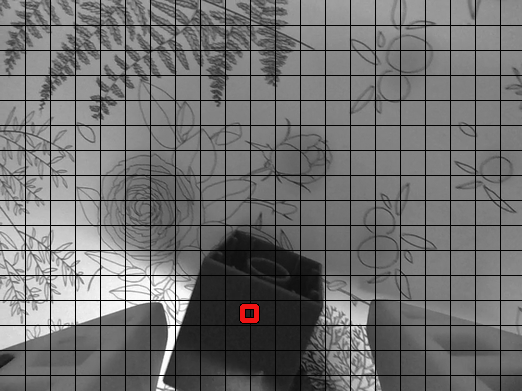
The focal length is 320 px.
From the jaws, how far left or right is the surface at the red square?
0.005 metres to the left.
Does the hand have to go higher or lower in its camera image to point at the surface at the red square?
Up.
